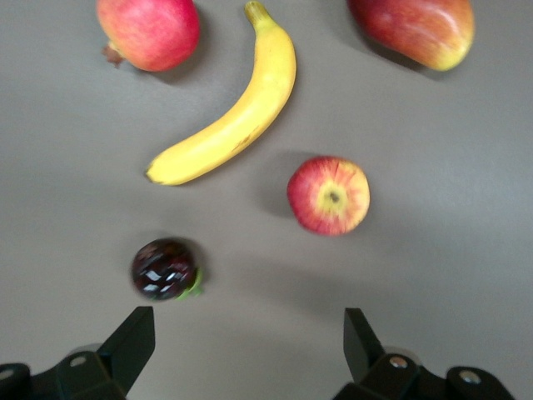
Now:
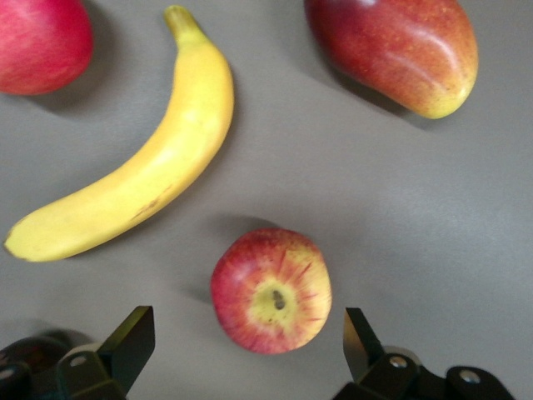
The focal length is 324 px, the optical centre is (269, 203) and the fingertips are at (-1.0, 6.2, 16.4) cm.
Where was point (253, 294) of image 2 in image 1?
[318, 192]
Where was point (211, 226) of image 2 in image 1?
[281, 160]
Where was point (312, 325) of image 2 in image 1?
[358, 213]
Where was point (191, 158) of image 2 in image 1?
[271, 107]
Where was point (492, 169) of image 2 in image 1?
[491, 109]
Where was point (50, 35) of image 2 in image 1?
[183, 29]
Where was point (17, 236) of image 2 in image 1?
[157, 166]
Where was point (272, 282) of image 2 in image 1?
[330, 184]
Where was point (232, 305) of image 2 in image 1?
[304, 199]
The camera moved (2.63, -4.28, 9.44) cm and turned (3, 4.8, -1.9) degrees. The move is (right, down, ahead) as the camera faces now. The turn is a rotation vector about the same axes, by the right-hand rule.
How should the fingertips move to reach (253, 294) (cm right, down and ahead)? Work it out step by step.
In image 1: (318, 192)
Lens distortion: small
With the camera's turn undone = (318, 192) rotated by (-3, -4.8, 1.9) degrees = (291, 210)
Shift in y = 210 - 294 = -84 px
Pixels from centre = 210 - 203 = 7 px
Depth = (focal length * move down - pixels from centre * move ahead) / shift = (324 * (-4.28) - 7 * 9.44) / (-84) = (-1386.72 - 66.08) / (-84) = -1452.8 / (-84) = 17.3 cm
Right of the camera = (x - centre x) * depth / focal length = (253 - 269) * 17.3 / 324 = -0.9 cm
Down from the camera = (y - centre y) * depth / focal length = (294 - 203) * 17.3 / 324 = 4.9 cm
From the fingertips = (right, down, depth) - fingertips = (-0.9, 4.9, 17.3) - (-1.0, 6.2, 16.4) = (0.1, -1.3, 0.9) cm
If I closed now, would that point be between the fingertips? maybe
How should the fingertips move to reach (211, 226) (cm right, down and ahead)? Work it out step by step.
In image 1: (281, 160)
Lens distortion: small
With the camera's turn undone = (281, 160) rotated by (-3, -4.8, 1.9) degrees = (255, 177)
Shift in y = 177 - 226 = -49 px
Pixels from centre = 177 - 203 = -26 px
Depth = (focal length * move down - pixels from centre * move ahead) / shift = (324 * (-4.28) - (-26) * 9.44) / (-49) = (-1386.72 - (-245.44)) / (-49) = -1141.28 / (-49) = 23.3 cm
Right of the camera = (x - centre x) * depth / focal length = (211 - 269) * 23.3 / 324 = -4.2 cm
Down from the camera = (y - centre y) * depth / focal length = (226 - 203) * 23.3 / 324 = 1.7 cm
From the fingertips = (right, down, depth) - fingertips = (-4.2, 1.7, 23.3) - (-1.0, 6.2, 16.4) = (-3.2, -4.5, 6.9) cm
If I closed now, would that point be between the fingertips? no
